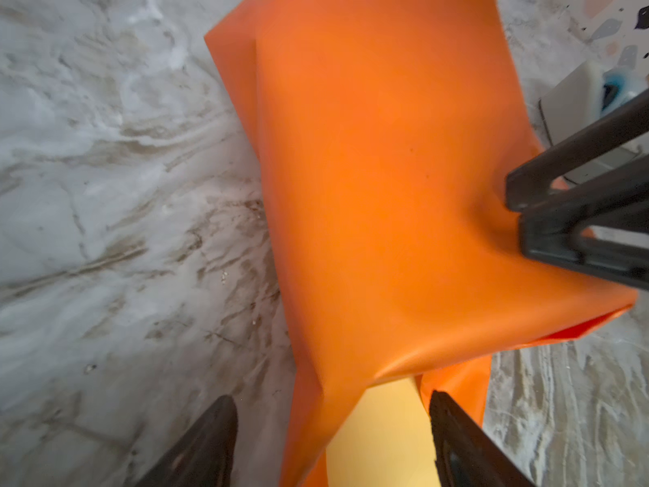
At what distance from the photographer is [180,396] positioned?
0.396ft

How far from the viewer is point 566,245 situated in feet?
0.257

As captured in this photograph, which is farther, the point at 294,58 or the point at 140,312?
the point at 140,312

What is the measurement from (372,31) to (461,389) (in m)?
0.176

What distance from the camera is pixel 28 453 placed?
0.103 m

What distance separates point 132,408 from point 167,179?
0.360 ft

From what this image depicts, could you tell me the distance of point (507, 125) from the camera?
0.123m

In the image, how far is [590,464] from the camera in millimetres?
153

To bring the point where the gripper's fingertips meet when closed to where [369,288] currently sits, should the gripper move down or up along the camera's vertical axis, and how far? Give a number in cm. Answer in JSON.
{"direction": "up", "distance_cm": 4.2}

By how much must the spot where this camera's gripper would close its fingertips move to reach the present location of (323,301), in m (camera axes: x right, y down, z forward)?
(-0.004, -0.039, -0.017)

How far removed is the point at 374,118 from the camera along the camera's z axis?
104 mm

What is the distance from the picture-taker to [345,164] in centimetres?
9.4

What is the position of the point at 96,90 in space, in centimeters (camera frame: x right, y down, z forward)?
(-13.7, -8.6, 17.3)

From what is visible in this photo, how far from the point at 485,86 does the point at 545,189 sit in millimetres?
60

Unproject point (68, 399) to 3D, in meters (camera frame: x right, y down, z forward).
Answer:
(-0.103, 0.059, 0.112)

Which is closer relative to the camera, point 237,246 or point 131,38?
point 237,246

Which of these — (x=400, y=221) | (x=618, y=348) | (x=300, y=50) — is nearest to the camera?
(x=400, y=221)

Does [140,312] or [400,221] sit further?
[140,312]

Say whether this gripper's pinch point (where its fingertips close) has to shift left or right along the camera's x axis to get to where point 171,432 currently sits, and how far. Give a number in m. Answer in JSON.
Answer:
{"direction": "left", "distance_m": 0.068}

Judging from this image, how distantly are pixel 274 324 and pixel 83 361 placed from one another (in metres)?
0.081

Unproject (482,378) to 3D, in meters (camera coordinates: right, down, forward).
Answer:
(0.094, 0.075, 0.155)

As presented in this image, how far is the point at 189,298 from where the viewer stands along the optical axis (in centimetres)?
13.8

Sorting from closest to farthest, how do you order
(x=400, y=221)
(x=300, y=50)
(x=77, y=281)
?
1. (x=400, y=221)
2. (x=300, y=50)
3. (x=77, y=281)

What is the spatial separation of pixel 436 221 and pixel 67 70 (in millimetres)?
228

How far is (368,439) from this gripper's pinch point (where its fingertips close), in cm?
5.5

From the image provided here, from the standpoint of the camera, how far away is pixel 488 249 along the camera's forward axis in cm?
9.0

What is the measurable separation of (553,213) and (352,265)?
0.061 meters
